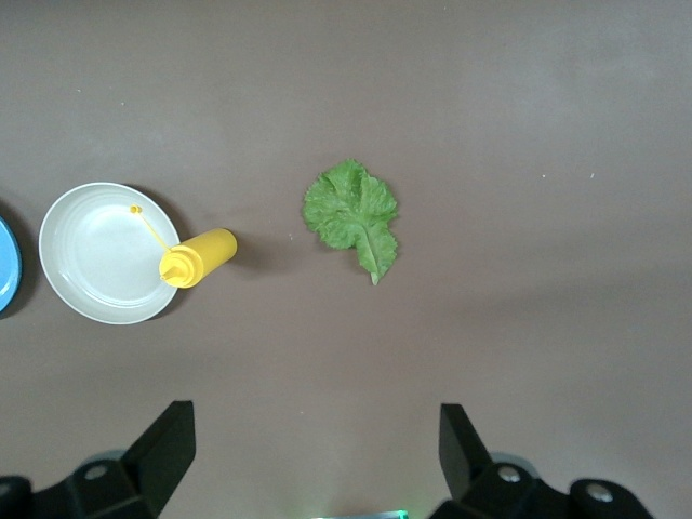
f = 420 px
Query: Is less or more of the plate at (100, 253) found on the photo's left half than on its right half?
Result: More
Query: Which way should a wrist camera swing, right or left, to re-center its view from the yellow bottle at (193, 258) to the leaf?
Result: Right
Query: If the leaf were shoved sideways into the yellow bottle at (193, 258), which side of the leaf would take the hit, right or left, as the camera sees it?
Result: Left
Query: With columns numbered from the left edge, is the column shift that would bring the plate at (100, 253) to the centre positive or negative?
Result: Positive
